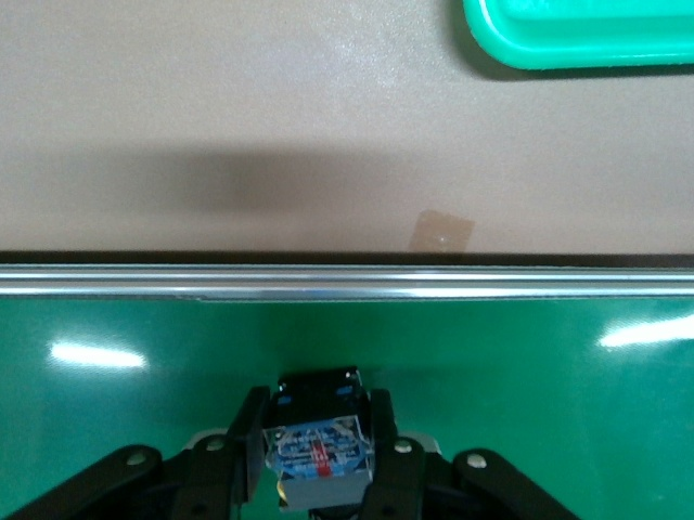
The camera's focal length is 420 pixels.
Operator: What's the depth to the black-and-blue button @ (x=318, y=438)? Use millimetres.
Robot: 140 millimetres
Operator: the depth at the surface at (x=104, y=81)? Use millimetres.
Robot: 186 millimetres
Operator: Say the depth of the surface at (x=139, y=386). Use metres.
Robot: 0.164 metres
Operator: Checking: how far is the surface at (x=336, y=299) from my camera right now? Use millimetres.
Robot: 150 millimetres
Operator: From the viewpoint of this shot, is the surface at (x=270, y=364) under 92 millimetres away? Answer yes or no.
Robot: no
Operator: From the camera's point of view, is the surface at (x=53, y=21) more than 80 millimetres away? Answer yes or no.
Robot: yes
